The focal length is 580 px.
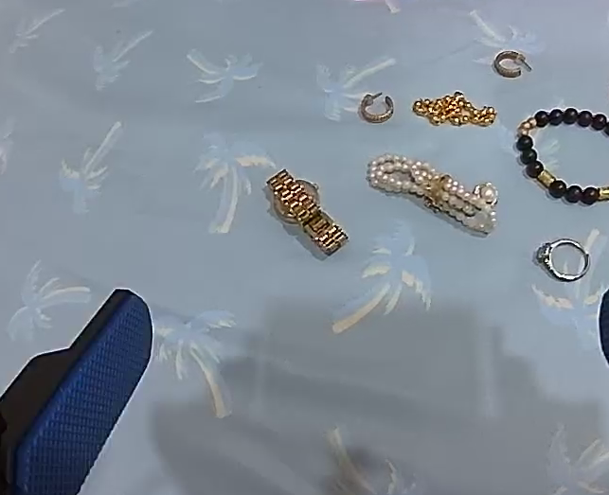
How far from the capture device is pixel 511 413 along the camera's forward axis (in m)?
0.22

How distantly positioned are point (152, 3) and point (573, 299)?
1.095 feet

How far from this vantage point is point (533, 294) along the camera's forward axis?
0.798 ft

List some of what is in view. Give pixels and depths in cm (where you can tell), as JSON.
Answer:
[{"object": "gold watch", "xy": [306, 211], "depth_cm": 27.1}, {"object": "silver ring", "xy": [563, 259]}, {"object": "pearl bracelet", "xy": [434, 193]}, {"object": "dark bead bracelet", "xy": [588, 154]}, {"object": "gold bead chain", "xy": [452, 111]}]

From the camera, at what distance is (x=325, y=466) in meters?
0.23

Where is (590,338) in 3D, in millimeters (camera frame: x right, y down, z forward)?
(120, 44, 229)

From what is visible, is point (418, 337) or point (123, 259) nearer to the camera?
point (418, 337)

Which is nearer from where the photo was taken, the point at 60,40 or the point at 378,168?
the point at 378,168

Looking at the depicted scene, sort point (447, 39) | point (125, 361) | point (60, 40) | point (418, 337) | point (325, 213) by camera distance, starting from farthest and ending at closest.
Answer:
1. point (60, 40)
2. point (447, 39)
3. point (325, 213)
4. point (418, 337)
5. point (125, 361)

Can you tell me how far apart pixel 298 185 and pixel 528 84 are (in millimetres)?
139

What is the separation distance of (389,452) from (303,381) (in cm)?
4.7

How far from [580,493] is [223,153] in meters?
0.24

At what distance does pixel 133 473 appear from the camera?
239 mm

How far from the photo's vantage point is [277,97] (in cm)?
31.9

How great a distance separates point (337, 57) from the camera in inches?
12.84

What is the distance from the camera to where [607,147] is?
267 millimetres

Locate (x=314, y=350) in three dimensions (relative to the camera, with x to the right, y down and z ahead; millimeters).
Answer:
(4, 45, 251)

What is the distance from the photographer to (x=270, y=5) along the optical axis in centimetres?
35.8
